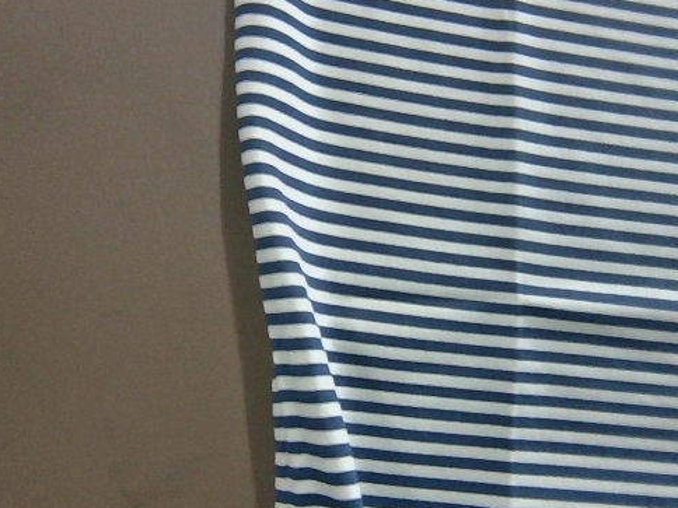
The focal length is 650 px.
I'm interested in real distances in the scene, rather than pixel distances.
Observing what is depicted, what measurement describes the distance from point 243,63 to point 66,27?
49 mm

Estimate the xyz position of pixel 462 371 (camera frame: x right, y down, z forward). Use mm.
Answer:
(35, 34, 188)

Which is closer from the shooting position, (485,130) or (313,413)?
(313,413)

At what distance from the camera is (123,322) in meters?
0.175

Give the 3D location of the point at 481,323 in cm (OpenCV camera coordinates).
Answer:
(4.1, 2.0, 19.0)

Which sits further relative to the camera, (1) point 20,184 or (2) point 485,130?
(2) point 485,130

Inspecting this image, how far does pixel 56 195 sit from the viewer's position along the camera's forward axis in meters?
0.174

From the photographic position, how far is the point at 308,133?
7.31 inches

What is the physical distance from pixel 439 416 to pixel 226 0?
0.437ft

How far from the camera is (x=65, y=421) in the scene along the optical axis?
0.561ft

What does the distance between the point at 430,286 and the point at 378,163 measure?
0.039 metres

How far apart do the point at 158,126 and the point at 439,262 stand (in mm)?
88

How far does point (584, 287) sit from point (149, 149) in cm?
13.3

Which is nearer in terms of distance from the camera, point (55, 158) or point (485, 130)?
point (55, 158)

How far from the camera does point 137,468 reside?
6.81 inches

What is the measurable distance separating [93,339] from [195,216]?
0.141 ft

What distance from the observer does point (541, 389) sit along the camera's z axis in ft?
0.629

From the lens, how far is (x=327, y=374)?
0.577ft

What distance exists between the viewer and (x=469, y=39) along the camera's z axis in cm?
19.7

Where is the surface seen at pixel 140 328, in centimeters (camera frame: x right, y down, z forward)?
(-5.4, 2.0, 17.5)

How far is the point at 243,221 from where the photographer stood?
0.181 metres
